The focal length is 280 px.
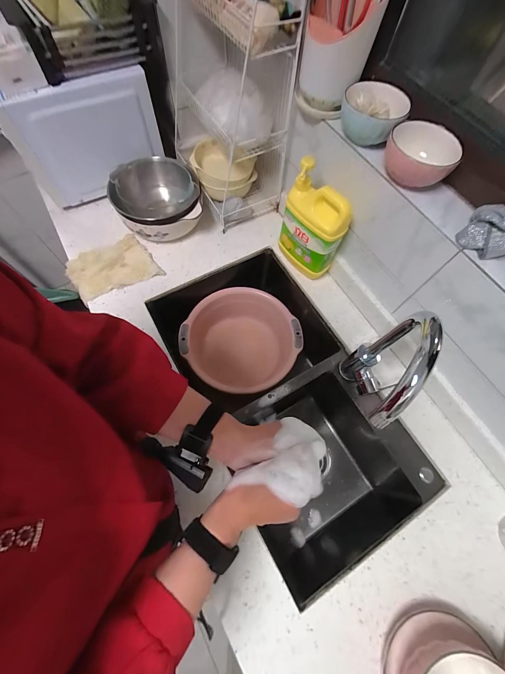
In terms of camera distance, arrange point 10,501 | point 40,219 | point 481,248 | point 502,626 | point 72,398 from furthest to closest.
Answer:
point 40,219 → point 502,626 → point 481,248 → point 72,398 → point 10,501

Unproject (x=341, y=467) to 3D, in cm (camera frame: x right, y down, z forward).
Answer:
(24.3, 35.6, 76.5)

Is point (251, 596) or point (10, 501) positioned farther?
point (251, 596)

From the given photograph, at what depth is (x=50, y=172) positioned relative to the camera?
0.699 metres

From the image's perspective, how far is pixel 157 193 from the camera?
2.603ft

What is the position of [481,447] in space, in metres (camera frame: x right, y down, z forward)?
(0.460, 0.221, 0.562)

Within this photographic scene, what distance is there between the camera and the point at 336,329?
0.681 metres

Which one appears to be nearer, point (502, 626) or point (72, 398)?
point (72, 398)

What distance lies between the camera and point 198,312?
82.2 cm

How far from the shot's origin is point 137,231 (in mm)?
700

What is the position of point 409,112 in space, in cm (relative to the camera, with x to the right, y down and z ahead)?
(26.6, -38.1, 47.4)

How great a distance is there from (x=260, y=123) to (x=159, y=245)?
1.216ft

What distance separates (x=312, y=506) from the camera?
2.355 ft

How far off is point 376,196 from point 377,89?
17.5 cm

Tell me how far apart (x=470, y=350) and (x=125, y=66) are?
922 mm

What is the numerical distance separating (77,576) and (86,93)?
0.862 metres

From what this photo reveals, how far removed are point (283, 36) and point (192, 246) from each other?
444mm

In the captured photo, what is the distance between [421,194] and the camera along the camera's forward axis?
1.591 ft

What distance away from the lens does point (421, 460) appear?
0.591 meters

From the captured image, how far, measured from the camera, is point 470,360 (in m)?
0.514

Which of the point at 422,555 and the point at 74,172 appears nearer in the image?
the point at 422,555

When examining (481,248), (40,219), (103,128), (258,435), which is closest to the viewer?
(258,435)

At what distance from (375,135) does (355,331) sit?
1.271 ft
